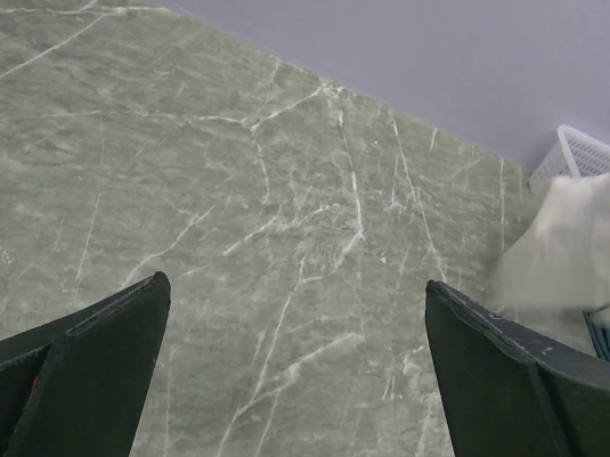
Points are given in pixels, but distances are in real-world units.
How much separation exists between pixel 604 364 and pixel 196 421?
33.5 cm

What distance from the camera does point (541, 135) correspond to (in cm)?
75.0

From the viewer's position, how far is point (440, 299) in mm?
130

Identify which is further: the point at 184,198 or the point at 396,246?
the point at 396,246

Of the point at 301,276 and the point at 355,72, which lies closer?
the point at 301,276

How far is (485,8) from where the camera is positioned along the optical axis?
577mm

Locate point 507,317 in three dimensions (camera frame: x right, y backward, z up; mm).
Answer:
(269, -583, -118)

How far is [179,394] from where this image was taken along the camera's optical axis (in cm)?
35.9

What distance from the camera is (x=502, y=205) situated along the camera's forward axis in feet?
2.33

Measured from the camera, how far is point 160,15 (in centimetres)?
57.5

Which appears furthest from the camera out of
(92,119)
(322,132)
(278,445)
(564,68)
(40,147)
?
(564,68)

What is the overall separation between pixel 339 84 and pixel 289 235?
0.30m

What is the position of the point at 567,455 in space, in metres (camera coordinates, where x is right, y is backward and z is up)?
(0.039, -0.064, -0.034)

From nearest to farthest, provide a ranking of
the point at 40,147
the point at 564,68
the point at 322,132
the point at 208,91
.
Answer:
the point at 40,147
the point at 208,91
the point at 322,132
the point at 564,68

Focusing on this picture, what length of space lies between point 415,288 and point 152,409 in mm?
322

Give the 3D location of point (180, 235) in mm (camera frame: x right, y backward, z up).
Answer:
(-120, -432, -7)

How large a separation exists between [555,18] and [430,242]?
340mm

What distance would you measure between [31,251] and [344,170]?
365mm

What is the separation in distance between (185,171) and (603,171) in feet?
2.43

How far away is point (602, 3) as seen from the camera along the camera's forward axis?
565 millimetres

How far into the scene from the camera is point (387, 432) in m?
0.42

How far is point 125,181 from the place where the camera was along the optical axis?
0.43m

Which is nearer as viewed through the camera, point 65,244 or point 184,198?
point 65,244
